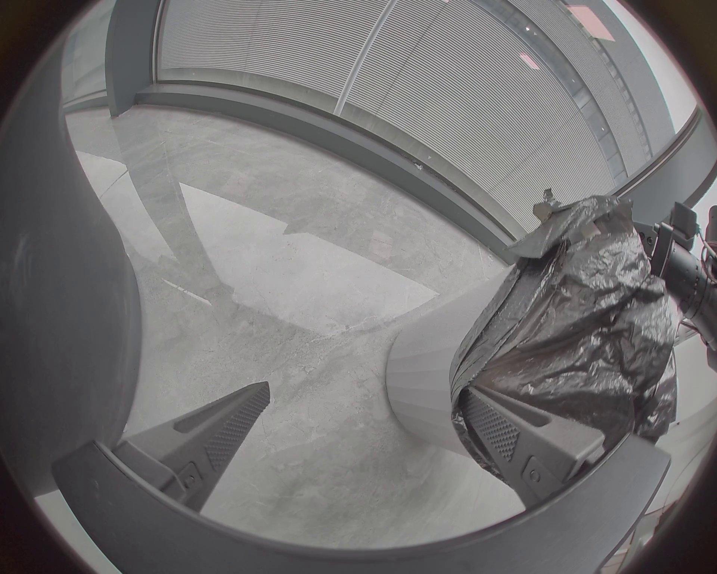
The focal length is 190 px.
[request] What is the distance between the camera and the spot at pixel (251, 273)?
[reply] 213 mm
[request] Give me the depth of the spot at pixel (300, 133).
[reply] 338 mm
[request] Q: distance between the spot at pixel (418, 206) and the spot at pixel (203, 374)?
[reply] 476 mm
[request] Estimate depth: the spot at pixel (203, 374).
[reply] 151 mm
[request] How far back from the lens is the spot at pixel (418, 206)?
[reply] 413 mm
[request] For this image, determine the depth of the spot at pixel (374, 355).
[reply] 236 mm
